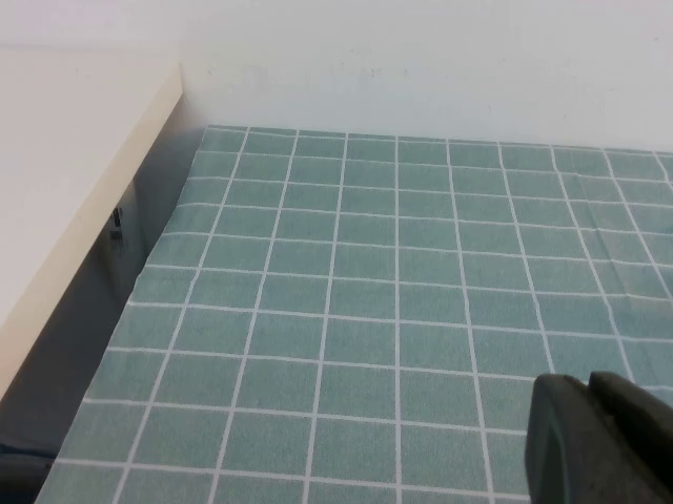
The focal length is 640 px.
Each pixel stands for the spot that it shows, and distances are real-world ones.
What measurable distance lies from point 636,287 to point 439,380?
173 mm

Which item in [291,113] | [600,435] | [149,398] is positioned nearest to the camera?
[600,435]

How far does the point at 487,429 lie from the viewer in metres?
0.357

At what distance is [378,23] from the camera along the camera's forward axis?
545 mm

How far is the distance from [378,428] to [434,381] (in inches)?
1.95

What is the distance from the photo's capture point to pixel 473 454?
0.345 m

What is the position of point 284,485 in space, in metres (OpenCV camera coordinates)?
(-0.028, 0.115, 0.326)

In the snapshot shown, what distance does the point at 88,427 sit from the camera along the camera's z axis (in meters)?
0.346

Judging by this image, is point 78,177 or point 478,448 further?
point 78,177

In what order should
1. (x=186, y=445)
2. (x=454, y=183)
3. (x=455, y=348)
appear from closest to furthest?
(x=186, y=445) → (x=455, y=348) → (x=454, y=183)

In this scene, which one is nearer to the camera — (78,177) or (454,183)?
(78,177)

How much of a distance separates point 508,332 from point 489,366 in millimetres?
34

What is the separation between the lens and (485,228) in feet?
1.640

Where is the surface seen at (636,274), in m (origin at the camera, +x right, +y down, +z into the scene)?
(0.214, 0.011, 0.463)

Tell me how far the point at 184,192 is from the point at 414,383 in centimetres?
25.7

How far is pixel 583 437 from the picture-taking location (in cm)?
8.9

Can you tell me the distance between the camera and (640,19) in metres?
0.529

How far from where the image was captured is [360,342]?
402mm

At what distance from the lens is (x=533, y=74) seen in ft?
1.850

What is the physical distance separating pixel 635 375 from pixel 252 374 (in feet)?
0.759

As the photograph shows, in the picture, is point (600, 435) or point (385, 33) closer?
point (600, 435)

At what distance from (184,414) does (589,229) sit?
1.102ft

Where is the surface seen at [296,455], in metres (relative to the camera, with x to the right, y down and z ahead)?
(-0.023, 0.104, 0.339)
